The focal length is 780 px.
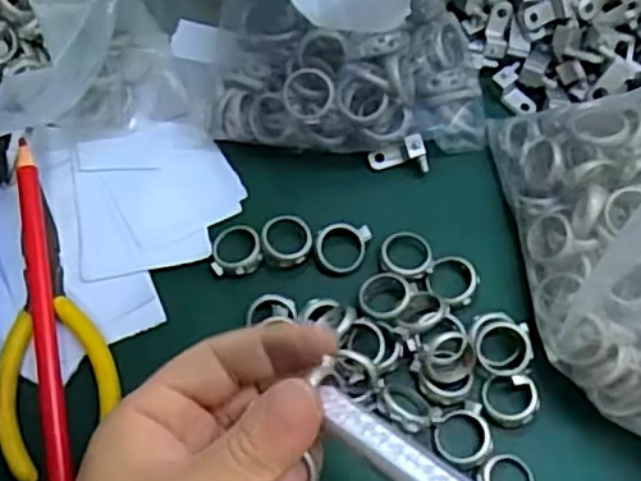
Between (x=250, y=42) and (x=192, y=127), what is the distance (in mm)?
46

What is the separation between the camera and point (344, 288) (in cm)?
31.9

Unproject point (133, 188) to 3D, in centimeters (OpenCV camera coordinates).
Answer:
(-8.1, -2.2, 33.2)

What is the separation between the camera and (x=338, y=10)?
0.325 m

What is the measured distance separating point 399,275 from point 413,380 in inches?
1.65

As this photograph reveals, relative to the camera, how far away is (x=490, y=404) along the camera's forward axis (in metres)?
0.302

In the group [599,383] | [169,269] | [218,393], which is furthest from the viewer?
[169,269]

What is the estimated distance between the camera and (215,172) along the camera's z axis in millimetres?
341

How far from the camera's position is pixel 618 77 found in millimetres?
342

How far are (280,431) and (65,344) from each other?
130 millimetres

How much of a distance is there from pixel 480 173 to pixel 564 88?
56mm

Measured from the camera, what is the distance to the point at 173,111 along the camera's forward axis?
352 mm

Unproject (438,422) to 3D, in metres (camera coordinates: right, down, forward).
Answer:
(0.044, 0.069, 0.295)

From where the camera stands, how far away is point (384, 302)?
32.3 cm

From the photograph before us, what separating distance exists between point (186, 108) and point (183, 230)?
62mm

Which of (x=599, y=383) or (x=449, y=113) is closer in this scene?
(x=599, y=383)

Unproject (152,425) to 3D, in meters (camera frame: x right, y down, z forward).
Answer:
(-0.051, 0.057, 0.237)

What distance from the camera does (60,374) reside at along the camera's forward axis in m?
0.295

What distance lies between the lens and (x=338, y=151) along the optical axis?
1.117 ft

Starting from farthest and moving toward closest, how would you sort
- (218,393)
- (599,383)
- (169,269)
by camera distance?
(169,269) > (599,383) > (218,393)

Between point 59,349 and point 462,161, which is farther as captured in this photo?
point 462,161

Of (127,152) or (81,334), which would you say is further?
(127,152)

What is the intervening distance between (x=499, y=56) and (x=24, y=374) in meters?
0.247
